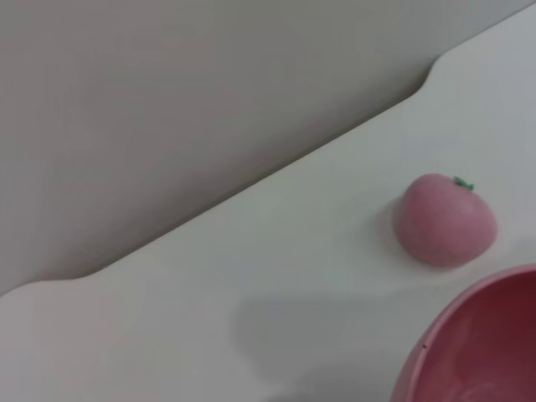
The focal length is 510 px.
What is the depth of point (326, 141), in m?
0.475
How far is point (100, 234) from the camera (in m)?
0.397
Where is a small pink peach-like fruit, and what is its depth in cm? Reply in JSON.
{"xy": [445, 220], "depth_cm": 32.7}
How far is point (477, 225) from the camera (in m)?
0.326
